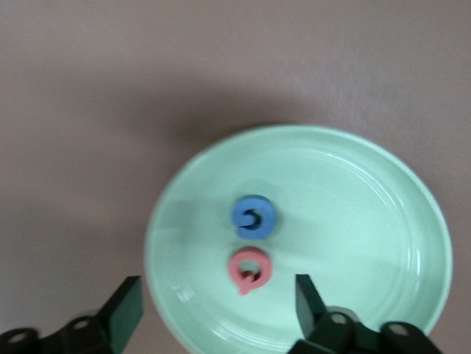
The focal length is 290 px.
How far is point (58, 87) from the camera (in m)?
0.20
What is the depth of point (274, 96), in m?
0.19
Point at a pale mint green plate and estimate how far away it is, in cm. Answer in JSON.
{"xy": [362, 226], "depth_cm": 19.6}
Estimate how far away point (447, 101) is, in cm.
17.4
